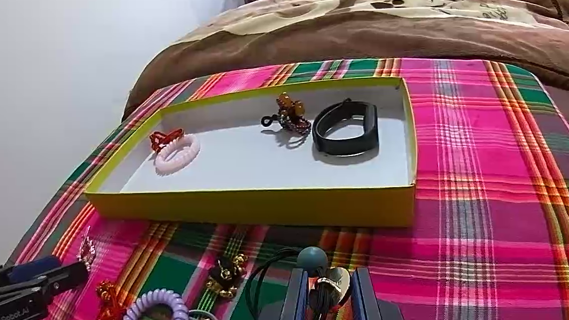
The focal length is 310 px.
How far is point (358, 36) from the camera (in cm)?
67.9
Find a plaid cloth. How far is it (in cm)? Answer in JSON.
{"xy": [514, 257], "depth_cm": 15.1}
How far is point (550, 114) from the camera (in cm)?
24.3
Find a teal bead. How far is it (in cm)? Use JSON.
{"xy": [313, 261], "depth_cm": 12.7}
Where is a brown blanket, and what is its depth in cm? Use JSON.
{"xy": [542, 32], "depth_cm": 59.0}
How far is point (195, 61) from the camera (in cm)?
75.3
